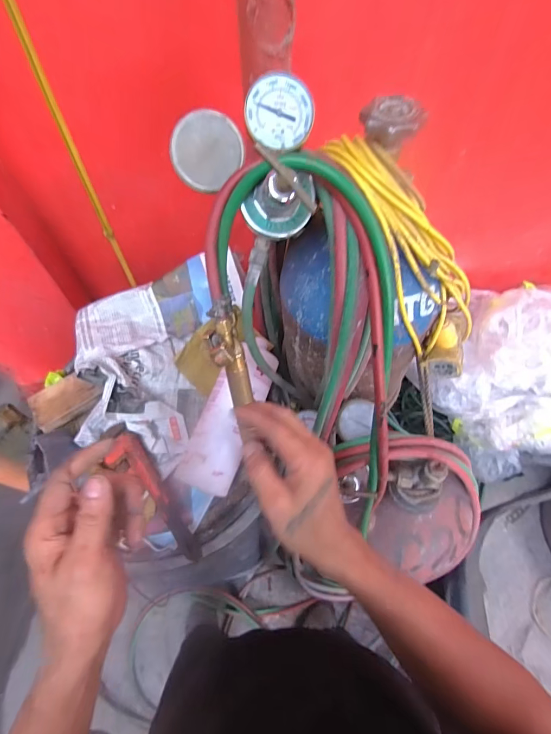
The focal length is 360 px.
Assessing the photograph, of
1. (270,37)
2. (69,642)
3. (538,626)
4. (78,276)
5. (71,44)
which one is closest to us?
(69,642)

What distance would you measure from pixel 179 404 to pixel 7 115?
50.2 centimetres

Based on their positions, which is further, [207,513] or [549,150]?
[549,150]

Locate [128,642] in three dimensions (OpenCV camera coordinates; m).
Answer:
(-0.474, 0.886, 1.170)

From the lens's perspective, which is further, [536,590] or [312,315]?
[536,590]

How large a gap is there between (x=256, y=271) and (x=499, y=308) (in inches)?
39.37

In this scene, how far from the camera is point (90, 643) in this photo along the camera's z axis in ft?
0.836

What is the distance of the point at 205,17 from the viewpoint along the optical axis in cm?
52.7

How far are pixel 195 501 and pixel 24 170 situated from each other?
600 millimetres

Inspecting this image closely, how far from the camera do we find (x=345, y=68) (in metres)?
0.596

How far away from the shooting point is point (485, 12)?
61.6 cm

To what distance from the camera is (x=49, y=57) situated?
48.6 cm

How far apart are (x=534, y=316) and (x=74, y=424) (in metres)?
1.215

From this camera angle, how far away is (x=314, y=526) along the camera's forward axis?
297 millimetres

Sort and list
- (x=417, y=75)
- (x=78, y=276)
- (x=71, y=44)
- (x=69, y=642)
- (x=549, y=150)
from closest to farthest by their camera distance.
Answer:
(x=69, y=642)
(x=71, y=44)
(x=417, y=75)
(x=78, y=276)
(x=549, y=150)

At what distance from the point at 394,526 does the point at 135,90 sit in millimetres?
790

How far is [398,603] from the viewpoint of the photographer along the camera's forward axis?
30.4cm

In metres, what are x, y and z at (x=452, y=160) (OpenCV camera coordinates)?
(0.395, -0.463, 0.813)

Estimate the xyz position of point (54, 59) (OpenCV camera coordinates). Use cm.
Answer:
(-29.8, -41.5, 49.1)

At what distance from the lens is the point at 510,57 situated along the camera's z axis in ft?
2.202

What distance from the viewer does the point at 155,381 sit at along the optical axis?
56.9 centimetres

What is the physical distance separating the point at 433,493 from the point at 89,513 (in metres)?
0.466
